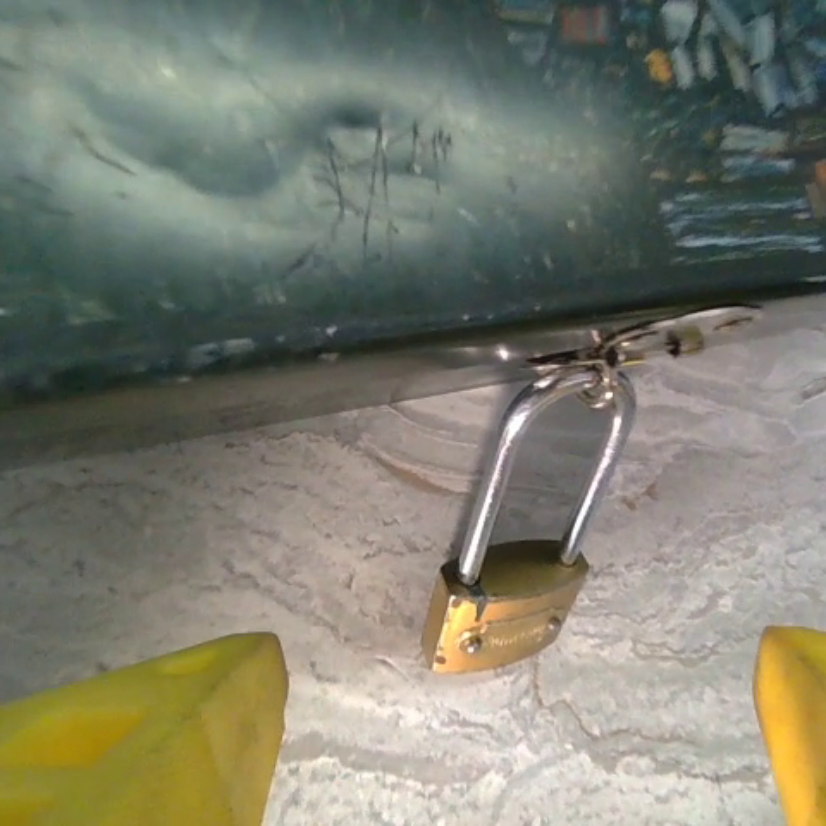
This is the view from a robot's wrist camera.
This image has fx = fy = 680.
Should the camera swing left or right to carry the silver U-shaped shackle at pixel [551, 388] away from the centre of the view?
left
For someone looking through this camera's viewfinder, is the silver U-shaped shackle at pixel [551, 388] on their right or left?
right
